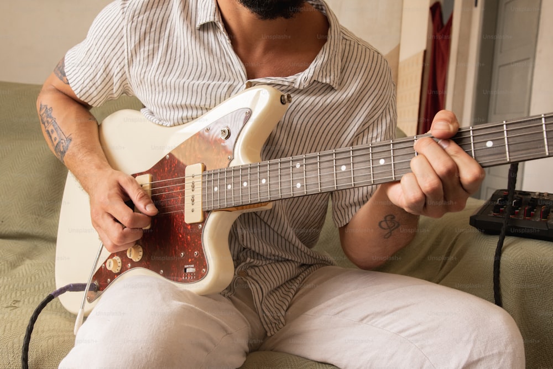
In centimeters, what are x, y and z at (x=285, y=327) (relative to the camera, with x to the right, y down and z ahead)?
(2, 27, 76)

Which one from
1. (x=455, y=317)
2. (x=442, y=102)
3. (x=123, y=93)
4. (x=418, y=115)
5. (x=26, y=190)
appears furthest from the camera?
(x=442, y=102)

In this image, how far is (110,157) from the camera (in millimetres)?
907

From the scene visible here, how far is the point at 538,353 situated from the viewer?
2.38 ft

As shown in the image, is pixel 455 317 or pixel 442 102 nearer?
pixel 455 317

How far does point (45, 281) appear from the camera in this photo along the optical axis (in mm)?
1002

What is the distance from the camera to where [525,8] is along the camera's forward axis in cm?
223

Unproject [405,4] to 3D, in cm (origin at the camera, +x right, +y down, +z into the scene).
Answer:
(63, -87, 197)

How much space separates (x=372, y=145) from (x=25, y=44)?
6.45ft

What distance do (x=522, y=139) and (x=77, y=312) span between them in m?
0.84

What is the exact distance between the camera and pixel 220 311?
72 centimetres

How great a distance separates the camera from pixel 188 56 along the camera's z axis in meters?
0.87

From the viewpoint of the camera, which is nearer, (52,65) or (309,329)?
(309,329)

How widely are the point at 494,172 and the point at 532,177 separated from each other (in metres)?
0.73

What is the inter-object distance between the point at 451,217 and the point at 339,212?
34 centimetres

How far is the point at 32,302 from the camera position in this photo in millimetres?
884

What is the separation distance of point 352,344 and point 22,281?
801 mm

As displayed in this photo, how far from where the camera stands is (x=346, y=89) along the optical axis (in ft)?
2.81

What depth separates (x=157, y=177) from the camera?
803 millimetres

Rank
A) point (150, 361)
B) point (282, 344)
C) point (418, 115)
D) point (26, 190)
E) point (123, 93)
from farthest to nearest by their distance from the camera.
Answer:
point (418, 115) > point (26, 190) > point (123, 93) > point (282, 344) > point (150, 361)

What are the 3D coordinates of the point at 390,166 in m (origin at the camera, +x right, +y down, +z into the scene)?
(0.16, -0.02, 0.55)

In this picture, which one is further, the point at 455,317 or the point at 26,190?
the point at 26,190

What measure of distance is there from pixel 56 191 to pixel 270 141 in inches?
31.4
